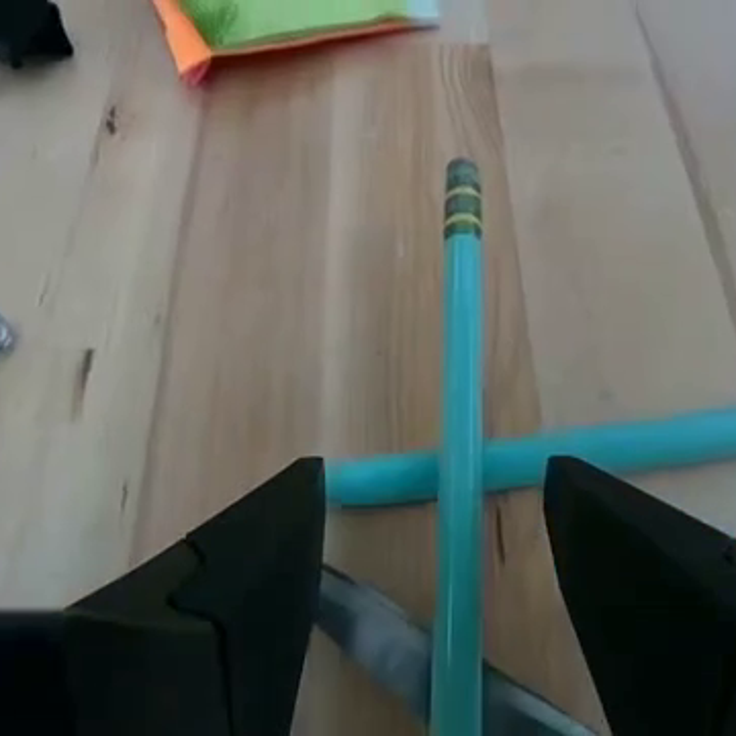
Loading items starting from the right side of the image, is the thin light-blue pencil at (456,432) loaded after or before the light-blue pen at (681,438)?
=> after
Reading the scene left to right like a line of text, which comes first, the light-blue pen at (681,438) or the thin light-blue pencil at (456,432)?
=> the thin light-blue pencil
